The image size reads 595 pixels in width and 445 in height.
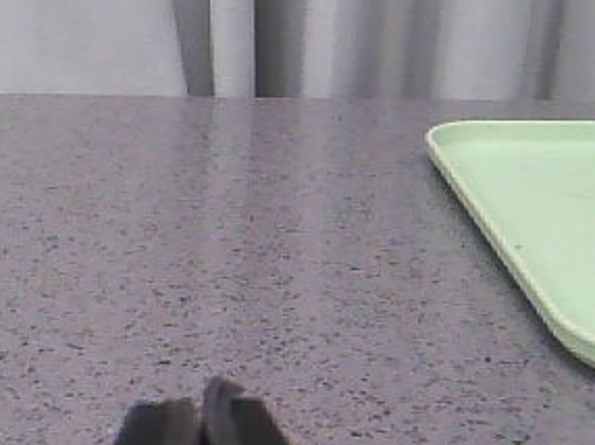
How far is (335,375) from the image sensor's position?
1.040 feet

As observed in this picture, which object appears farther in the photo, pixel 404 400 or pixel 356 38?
pixel 356 38

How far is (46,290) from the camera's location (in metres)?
0.36

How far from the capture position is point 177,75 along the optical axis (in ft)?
2.08

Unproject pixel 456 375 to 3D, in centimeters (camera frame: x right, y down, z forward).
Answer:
(4.9, 4.7, 32.1)

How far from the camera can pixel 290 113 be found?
60.6 cm

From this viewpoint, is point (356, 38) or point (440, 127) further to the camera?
point (356, 38)

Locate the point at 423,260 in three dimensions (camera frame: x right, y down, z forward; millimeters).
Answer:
(49, 15, 406)

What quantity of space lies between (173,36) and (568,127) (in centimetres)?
23.8

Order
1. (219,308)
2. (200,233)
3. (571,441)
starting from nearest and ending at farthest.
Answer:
(571,441)
(219,308)
(200,233)

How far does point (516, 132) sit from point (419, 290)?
0.20 m

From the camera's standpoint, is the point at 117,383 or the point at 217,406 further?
the point at 117,383

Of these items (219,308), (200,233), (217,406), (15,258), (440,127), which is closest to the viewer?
(217,406)

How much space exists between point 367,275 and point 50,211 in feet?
0.48

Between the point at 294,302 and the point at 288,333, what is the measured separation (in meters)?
0.02

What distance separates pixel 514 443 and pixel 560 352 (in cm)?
6.1

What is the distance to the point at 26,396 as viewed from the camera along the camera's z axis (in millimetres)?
295

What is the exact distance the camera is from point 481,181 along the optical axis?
1.613 ft

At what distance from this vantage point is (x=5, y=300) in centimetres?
35.5

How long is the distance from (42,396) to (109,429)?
0.95 inches

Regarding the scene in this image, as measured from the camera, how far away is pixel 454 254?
0.41 meters

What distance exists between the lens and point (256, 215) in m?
0.45

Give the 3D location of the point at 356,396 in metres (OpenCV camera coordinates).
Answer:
(0.017, 0.052, 0.306)
